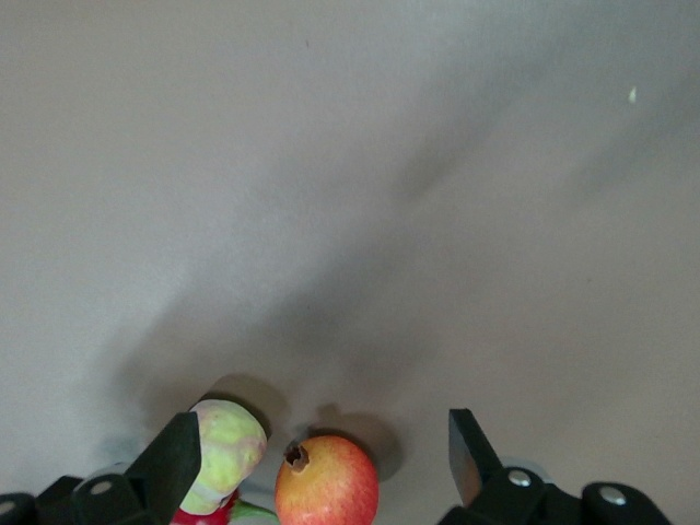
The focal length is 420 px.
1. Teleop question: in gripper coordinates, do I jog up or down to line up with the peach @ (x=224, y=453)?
down
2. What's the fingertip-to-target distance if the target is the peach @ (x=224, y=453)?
around 16.4 centimetres
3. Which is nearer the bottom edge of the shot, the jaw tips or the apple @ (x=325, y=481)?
the apple @ (x=325, y=481)
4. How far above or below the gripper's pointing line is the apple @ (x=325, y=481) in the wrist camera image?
down by 10.2 centimetres
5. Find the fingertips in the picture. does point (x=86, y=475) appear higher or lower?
lower
